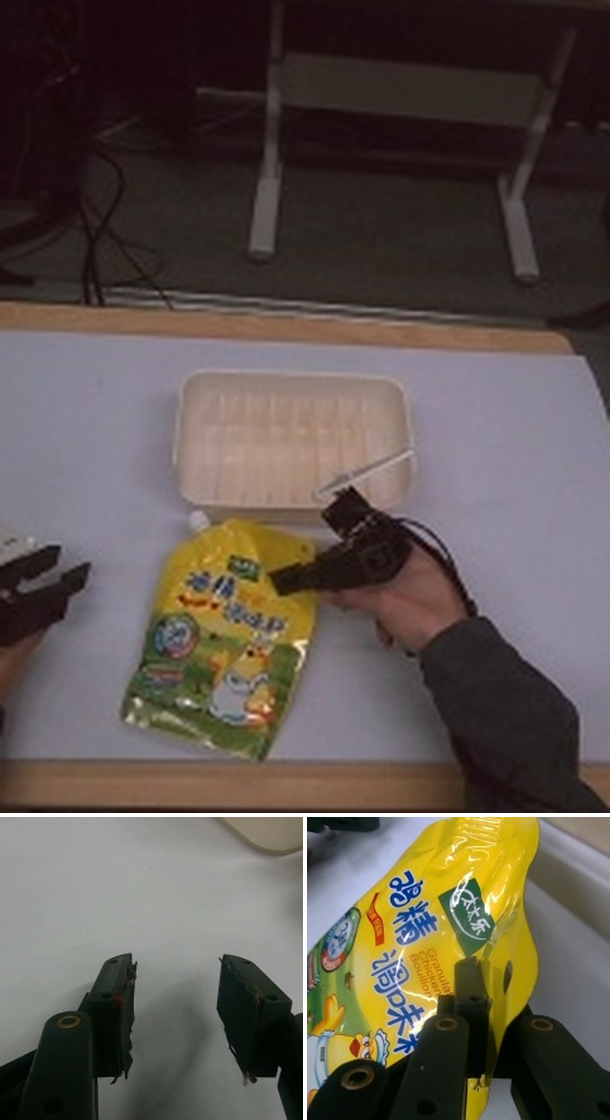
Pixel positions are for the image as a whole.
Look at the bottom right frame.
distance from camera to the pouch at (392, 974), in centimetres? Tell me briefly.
The scene depth at the pouch at (392, 974) is 14.2 centimeters.
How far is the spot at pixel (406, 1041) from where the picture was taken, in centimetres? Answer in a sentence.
Seen from the camera, the spot at pixel (406, 1041) lies at a depth of 12.2 centimeters.
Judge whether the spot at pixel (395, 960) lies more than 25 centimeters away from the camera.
No
